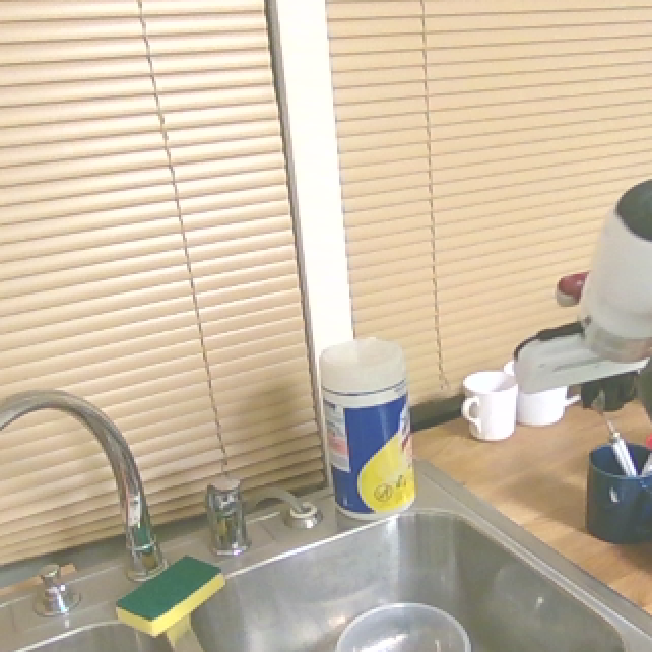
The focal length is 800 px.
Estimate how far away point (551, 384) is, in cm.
80.5
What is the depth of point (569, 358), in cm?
76.2
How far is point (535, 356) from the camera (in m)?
0.764
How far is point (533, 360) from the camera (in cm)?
76.6
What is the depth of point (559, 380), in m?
0.800
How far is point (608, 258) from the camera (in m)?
0.642
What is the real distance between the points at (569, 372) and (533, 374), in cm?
4.1
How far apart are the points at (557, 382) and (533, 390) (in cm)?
2.5
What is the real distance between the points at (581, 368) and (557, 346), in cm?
4.5
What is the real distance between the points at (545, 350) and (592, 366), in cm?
6.0
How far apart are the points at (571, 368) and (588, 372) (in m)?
0.021
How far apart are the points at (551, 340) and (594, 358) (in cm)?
5.4
